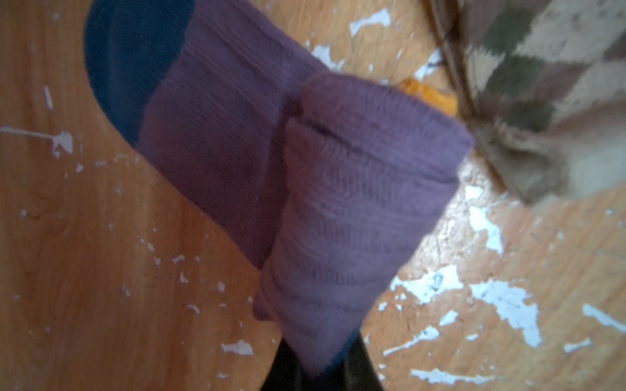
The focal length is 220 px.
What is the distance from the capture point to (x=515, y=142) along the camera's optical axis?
6.6 cm

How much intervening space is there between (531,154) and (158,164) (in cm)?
15.0

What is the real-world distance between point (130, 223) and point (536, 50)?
18.5 centimetres

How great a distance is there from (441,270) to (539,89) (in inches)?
2.78

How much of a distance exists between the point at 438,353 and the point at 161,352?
16.1cm

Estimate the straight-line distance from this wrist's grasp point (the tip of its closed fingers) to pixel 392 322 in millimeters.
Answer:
40

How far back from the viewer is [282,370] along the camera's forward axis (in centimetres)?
6.2

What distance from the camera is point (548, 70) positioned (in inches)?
2.63

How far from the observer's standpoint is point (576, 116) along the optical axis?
0.07 metres

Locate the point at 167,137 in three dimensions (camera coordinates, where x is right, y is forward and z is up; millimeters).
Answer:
(-66, 95, 21)

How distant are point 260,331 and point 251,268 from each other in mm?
36

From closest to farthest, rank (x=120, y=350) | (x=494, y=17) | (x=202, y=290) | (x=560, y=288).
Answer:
(x=494, y=17)
(x=560, y=288)
(x=202, y=290)
(x=120, y=350)

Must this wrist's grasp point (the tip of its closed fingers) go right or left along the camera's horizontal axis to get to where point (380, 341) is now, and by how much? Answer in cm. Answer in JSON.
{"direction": "right", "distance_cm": 3.2}

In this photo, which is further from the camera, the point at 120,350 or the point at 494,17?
the point at 120,350

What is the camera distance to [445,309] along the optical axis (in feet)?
0.33

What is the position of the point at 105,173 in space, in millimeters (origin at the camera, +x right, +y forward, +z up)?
(-111, 114, 8)

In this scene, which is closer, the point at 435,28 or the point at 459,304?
the point at 435,28

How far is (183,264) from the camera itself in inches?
4.69

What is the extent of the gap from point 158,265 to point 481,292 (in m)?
0.16

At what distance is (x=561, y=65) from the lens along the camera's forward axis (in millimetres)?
66

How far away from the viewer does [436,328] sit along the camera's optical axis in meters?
0.10

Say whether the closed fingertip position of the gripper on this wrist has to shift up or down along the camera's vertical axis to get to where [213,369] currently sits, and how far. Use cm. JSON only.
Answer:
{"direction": "down", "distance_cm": 5.2}

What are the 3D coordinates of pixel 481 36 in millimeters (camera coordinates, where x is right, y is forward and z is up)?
(50, 67, 44)

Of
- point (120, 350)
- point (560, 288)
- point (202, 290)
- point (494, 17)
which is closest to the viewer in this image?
point (494, 17)

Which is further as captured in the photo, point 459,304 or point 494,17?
point 459,304

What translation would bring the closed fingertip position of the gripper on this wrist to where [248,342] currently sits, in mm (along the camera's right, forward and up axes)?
(-39, 30, -30)

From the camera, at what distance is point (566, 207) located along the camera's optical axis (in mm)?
83
